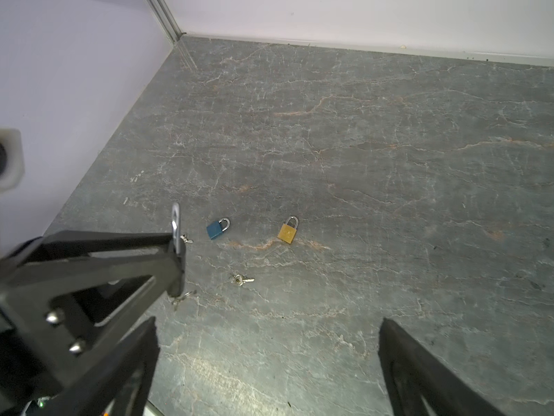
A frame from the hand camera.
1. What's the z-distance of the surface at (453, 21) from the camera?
16.8 inches
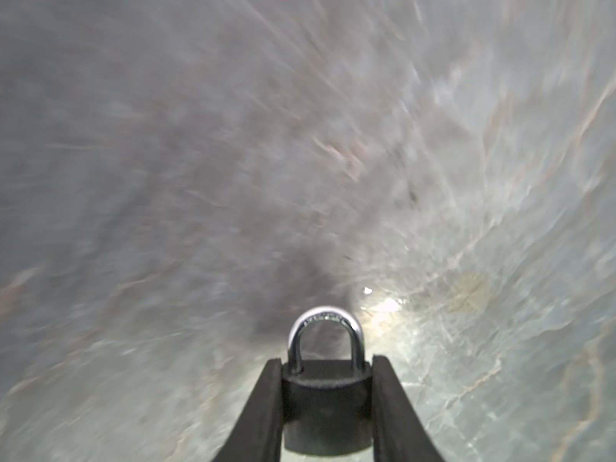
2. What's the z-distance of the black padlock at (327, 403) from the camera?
3.0 inches
